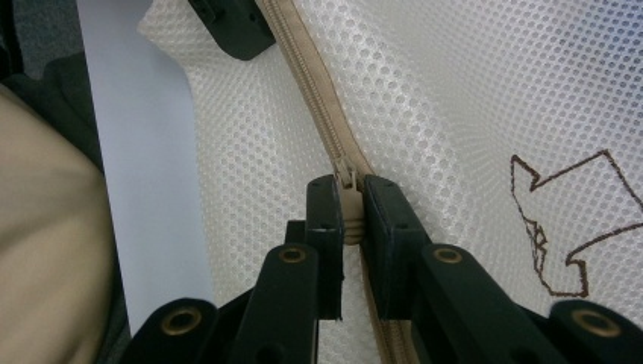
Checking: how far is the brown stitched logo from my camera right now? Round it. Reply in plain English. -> From where the picture was taken, the brown stitched logo is about 12 centimeters away.
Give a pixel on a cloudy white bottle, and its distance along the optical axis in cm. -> I can't tell, because I don't see any cloudy white bottle.
